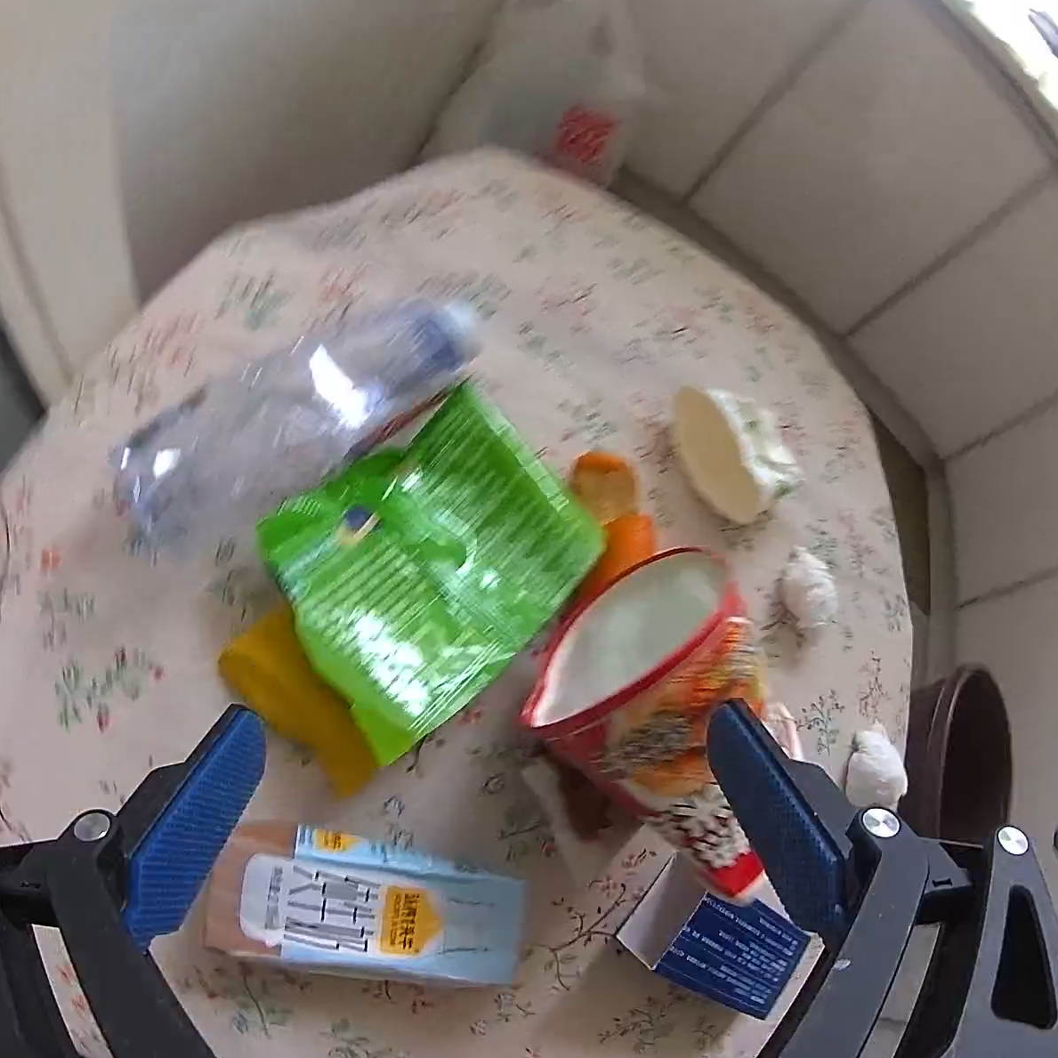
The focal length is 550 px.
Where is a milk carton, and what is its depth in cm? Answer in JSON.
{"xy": [363, 914], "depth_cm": 16.3}
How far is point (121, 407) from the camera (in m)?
0.215
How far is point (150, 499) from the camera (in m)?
0.173
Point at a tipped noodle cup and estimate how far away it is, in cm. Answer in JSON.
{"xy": [639, 672], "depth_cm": 16.2}
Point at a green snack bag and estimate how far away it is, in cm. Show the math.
Location: (422, 567)
Edge pixels: (363, 458), (504, 668)
Apparent span = √((504 - 363)² + (668 - 458)²) = 253 px
Actual span ≈ 10.6 cm
Distance = focal length · actual span / apparent span = 550 · 10.6 / 253 = 23.0 cm
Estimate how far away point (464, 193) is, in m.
0.346
